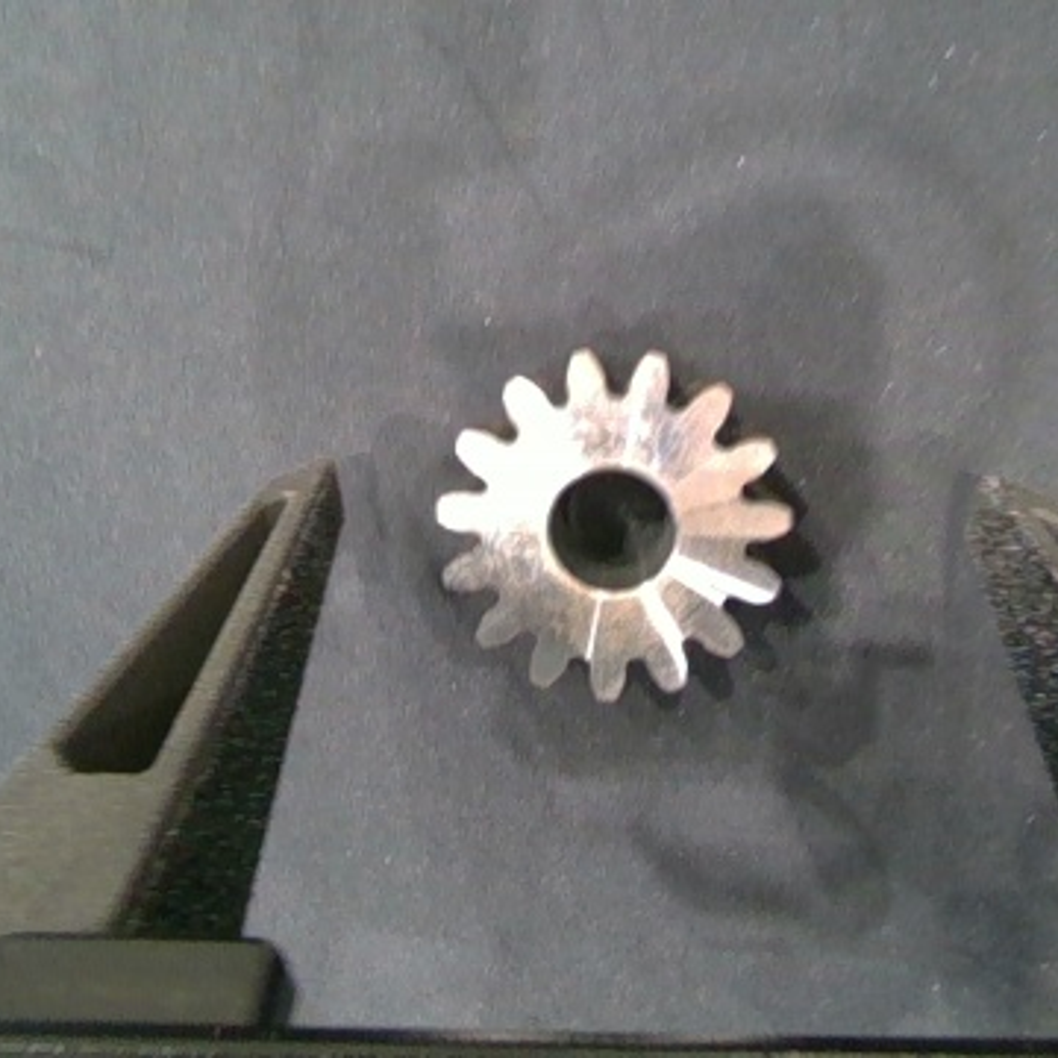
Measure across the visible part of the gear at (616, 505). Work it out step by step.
True size ~ 3.8 cm
Edge pixels: (582, 659), (651, 353)
Size in pixels = sqrt((651 - 582)**2 + (659 - 353)**2) = 314 px
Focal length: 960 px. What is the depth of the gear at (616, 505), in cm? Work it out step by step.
Distance from the camera = focal length * true size / size in pixels = 960 * 3.8 / 314 = 11.6 cm
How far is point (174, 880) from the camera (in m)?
0.07
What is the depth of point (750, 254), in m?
0.13
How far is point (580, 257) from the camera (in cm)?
13.2
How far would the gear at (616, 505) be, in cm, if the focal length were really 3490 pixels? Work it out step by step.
Distance from the camera = focal length * true size / size in pixels = 3490 * 3.8 / 314 = 42.2 cm
